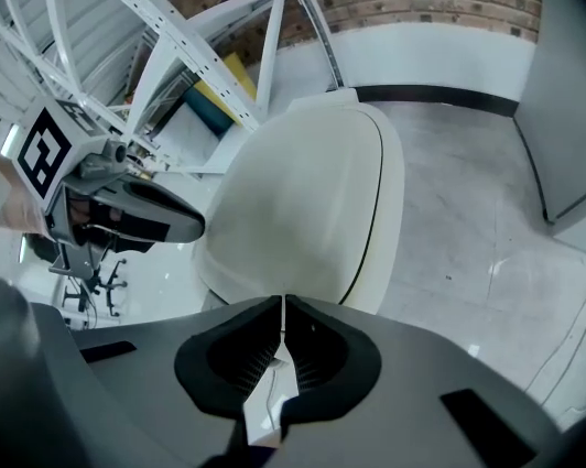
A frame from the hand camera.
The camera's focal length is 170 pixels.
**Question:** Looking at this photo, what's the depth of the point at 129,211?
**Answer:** 9.3 cm.

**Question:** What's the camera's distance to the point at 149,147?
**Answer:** 72.8 cm.

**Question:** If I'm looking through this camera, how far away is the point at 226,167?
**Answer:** 66.1 cm.

